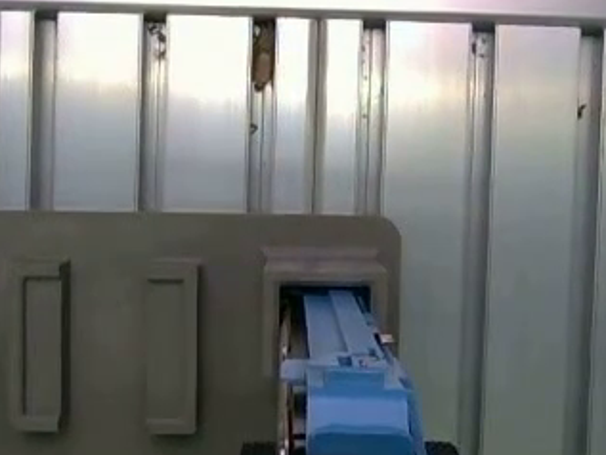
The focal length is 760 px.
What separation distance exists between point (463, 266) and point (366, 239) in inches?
1.55

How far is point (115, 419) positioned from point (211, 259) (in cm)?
6.7

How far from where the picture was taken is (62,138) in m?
0.28

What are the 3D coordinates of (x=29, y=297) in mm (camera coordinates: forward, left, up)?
(263, 95, -24)

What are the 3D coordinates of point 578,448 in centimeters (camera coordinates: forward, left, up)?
(28.9, -10.3, -8.2)

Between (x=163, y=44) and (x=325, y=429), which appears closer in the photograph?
(x=325, y=429)

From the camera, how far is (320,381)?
0.14 m

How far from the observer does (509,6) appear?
0.894 feet

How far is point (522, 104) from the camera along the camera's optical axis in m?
0.28

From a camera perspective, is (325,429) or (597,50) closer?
(325,429)

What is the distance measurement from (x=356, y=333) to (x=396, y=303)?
0.10 meters

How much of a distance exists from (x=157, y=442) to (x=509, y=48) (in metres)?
0.19

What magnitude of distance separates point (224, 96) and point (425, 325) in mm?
112

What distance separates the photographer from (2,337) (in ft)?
0.89

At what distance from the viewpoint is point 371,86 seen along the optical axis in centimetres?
27.8

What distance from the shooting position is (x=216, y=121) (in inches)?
10.86

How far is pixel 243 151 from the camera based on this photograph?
0.907 feet

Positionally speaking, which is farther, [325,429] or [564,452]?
[564,452]

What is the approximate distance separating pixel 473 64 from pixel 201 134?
103 millimetres

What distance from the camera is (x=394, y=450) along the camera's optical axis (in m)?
0.13

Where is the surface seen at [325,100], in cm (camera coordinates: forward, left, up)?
(27.6, -0.8, 4.7)
